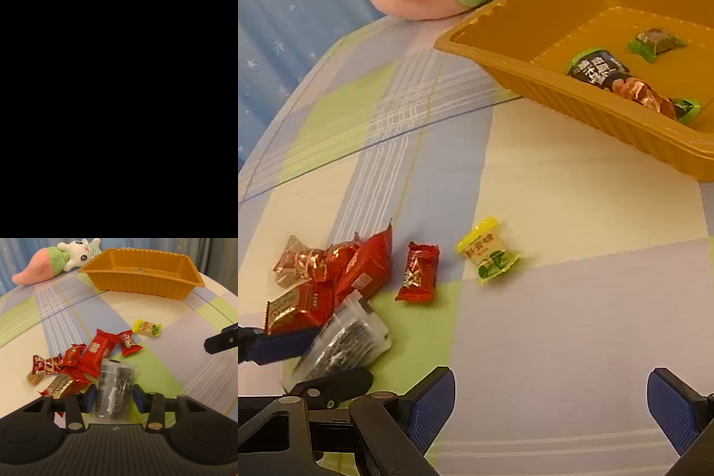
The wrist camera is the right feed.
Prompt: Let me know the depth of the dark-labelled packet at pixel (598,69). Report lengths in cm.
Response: 28.7

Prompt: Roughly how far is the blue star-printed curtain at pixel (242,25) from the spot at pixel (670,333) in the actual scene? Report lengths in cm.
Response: 104.4

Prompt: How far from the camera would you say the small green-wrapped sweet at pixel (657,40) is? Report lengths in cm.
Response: 28.7

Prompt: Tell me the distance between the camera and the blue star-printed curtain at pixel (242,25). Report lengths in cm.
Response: 78.6

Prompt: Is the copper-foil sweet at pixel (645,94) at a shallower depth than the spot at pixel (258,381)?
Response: Yes

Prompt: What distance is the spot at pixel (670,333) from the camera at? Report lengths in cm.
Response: 18.1

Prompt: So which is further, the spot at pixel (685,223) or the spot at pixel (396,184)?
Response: spot at pixel (396,184)

